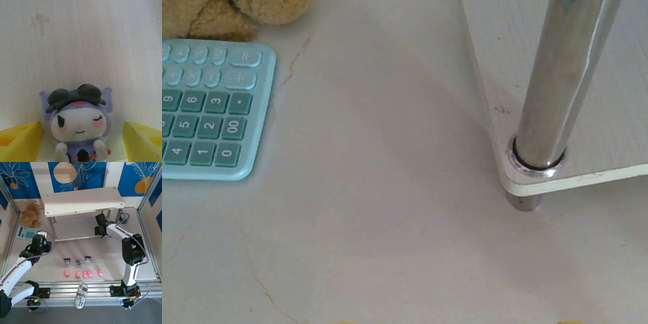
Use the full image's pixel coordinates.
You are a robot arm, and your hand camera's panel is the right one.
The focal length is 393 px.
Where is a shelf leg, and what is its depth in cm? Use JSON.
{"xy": [568, 67], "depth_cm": 14.2}
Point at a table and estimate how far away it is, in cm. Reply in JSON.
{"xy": [389, 257], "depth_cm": 25.6}
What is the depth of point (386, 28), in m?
0.33
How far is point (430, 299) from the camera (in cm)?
24.4
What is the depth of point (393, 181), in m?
0.28
